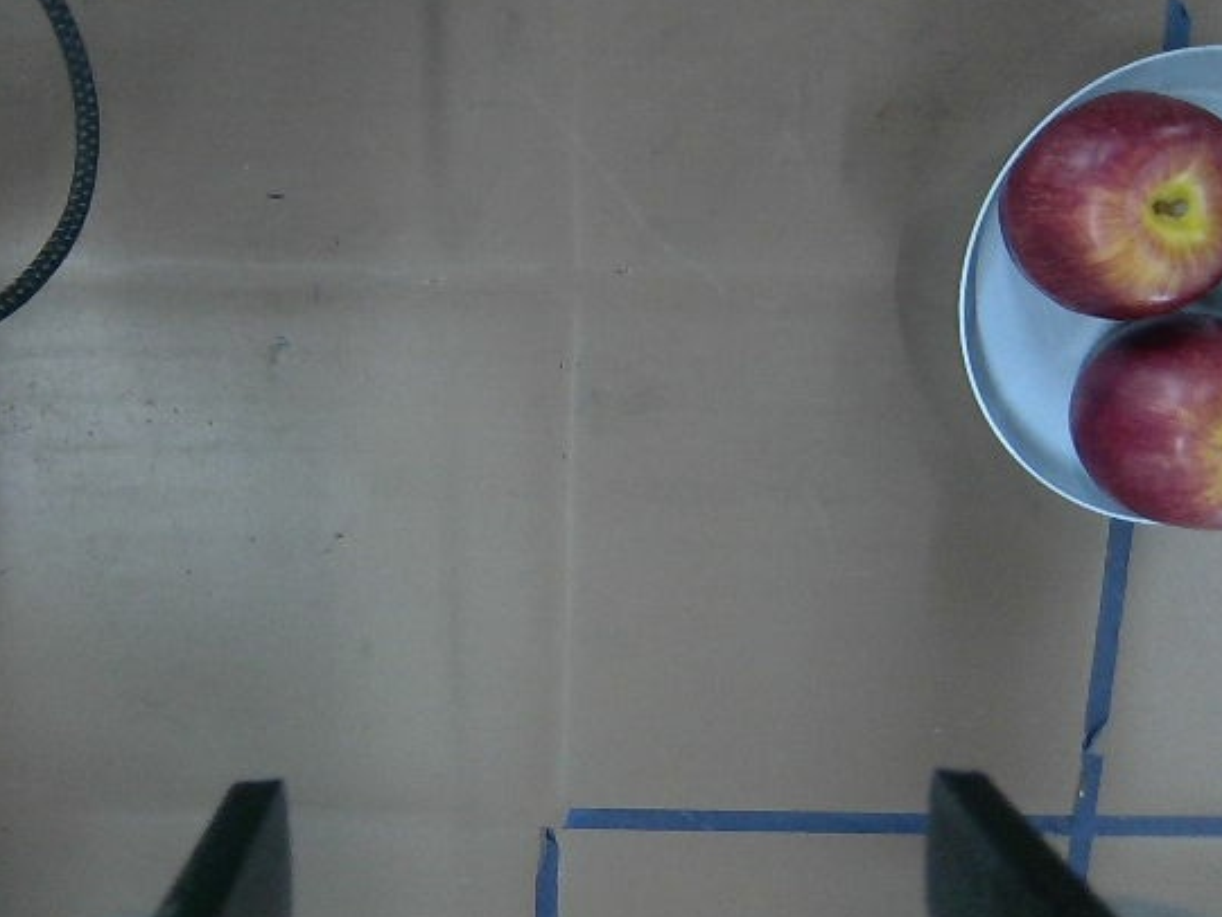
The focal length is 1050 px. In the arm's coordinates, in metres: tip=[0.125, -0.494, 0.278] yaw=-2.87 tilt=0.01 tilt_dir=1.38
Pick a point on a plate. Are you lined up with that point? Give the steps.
Plate: pixel (1024, 344)
Going straight down, the gripper lands at: (562, 490)
Error right in the picture ~ 0.180 m
Error up in the picture ~ 0.057 m
Picture right, in the arm's axes = (cos(yaw), sin(yaw)) = (cos(-2.87), sin(-2.87)) = (-0.963, -0.268)
Picture up, in the arm's axes = (-sin(yaw), cos(yaw)) = (0.268, -0.963)
Move = error right * picture right + error up * picture up = 0.180 * (-0.963, -0.268) + 0.057 * (0.268, -0.963) = (-0.158, -0.103) m
Goal = tip + move = (0.125, -0.494) + (-0.158, -0.103) = (-0.033, -0.597) m
Length of the move = sqrt((-0.158)**2 + (-0.103)**2) = 0.189 m
Lined up (within 0.02 m)? 0.189 >= 0.02, so no
